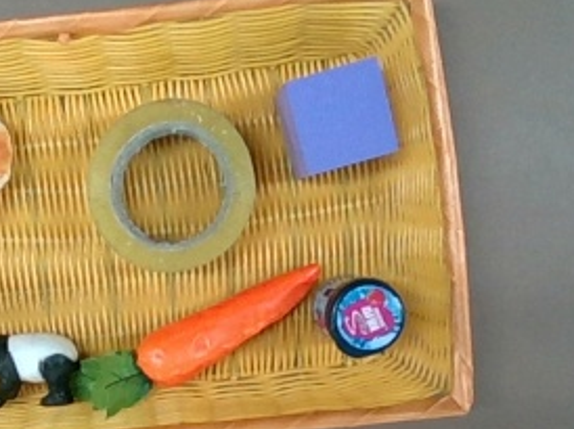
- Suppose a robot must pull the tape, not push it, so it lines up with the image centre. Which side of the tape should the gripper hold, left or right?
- right
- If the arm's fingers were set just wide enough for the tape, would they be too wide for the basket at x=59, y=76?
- no
